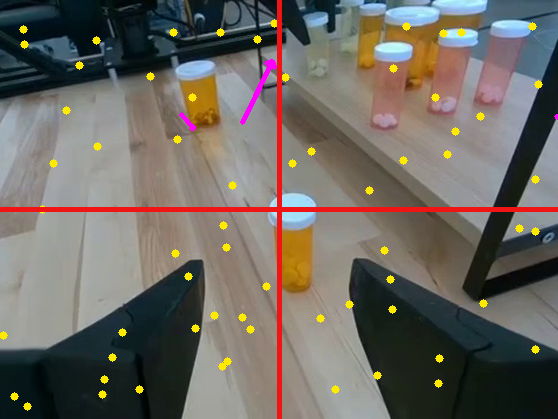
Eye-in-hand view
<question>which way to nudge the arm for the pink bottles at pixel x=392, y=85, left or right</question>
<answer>Right</answer>
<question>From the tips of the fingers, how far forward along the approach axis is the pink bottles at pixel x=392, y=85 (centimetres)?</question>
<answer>21.2 centimetres</answer>
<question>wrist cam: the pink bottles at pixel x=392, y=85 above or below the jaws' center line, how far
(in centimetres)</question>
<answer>4.5 centimetres up</answer>
